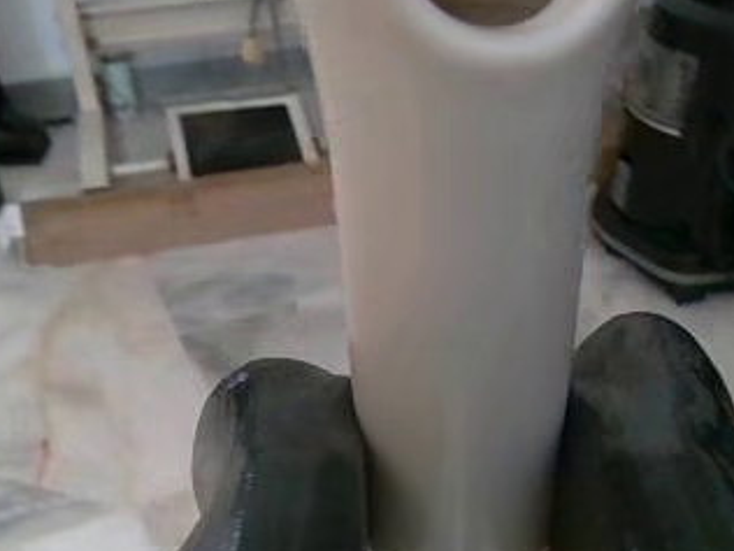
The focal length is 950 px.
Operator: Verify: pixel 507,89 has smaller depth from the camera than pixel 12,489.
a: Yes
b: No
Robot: a
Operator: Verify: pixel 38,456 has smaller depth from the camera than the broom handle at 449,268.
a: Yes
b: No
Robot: b
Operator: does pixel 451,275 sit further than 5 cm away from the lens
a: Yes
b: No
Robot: a
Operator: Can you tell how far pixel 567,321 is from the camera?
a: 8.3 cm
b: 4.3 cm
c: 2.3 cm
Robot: a
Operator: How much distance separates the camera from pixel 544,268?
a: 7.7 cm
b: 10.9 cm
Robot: a
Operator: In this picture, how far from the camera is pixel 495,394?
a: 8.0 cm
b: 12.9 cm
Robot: a
